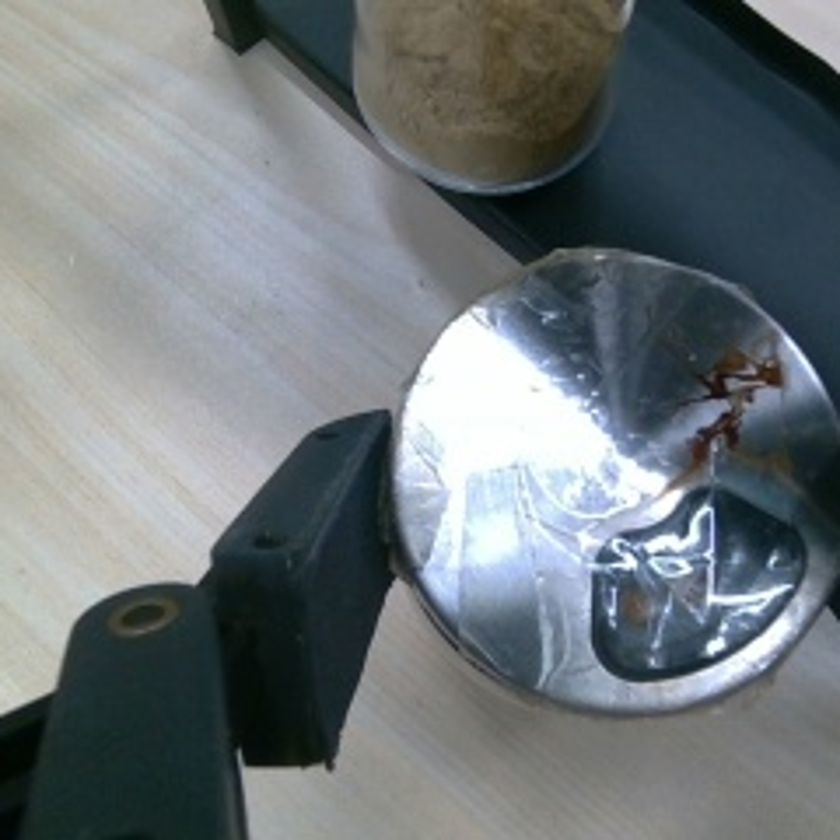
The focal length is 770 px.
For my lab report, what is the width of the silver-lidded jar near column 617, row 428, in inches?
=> Best guess: 1.9 inches.
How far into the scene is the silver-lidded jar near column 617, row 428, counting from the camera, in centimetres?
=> The depth is 8.7 centimetres.
